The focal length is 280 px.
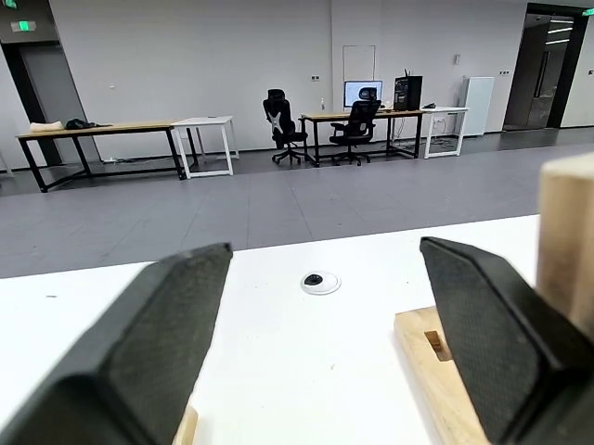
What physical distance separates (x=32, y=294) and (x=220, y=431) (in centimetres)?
40.8

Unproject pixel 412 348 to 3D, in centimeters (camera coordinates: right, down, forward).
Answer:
(10.8, 11.6, 29.4)

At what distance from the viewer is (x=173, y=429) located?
2.58 inches

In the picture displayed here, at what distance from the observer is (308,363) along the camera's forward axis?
1.015 ft

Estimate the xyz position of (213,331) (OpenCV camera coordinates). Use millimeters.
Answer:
(-30, 30, 89)

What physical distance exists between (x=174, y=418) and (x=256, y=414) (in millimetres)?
232

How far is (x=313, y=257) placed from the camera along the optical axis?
51.1 cm

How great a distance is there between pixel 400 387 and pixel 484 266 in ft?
0.848

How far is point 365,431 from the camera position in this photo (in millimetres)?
244

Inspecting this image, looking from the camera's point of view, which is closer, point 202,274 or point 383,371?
point 202,274

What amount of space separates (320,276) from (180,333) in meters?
0.396

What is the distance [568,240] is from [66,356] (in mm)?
106

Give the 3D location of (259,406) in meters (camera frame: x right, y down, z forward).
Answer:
(-0.047, 0.162, 0.268)

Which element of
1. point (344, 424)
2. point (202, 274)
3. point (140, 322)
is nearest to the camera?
point (140, 322)

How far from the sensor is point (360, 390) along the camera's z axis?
27.8 cm

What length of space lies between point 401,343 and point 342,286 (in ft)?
0.455

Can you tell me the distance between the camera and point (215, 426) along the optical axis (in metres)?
0.253

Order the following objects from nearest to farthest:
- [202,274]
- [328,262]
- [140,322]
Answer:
[140,322], [202,274], [328,262]

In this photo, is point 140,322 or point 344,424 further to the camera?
point 344,424

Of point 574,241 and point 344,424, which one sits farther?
point 344,424

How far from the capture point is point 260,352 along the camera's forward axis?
32.5 centimetres

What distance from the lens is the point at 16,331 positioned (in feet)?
1.201

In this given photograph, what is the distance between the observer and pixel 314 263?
493 millimetres
